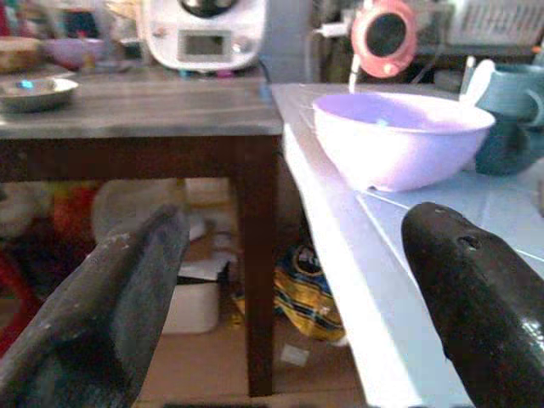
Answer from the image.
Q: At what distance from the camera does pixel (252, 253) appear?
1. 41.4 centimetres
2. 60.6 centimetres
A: 2.
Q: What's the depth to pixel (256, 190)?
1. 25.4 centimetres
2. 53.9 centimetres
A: 2.
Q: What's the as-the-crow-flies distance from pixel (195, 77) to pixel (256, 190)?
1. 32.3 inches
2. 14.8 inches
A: 2.
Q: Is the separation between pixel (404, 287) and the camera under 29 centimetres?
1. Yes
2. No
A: 1.
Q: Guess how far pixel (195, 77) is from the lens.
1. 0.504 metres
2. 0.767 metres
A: 2.
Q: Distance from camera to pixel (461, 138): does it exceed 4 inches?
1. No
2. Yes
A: 2.
